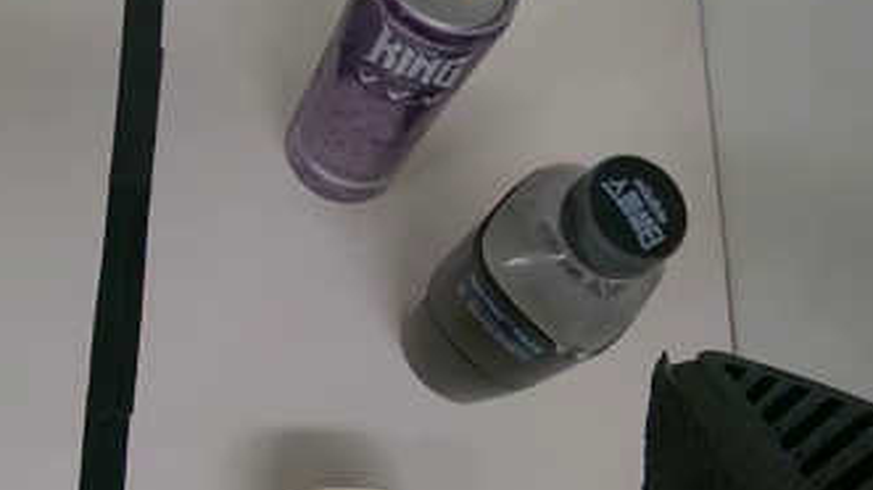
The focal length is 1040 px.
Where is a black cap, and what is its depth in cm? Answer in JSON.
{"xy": [621, 214], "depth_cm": 34.4}
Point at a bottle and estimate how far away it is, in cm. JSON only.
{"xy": [552, 280], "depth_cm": 36.7}
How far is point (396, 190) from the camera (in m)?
0.510
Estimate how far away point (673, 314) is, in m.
0.534
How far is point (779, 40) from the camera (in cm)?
53.1
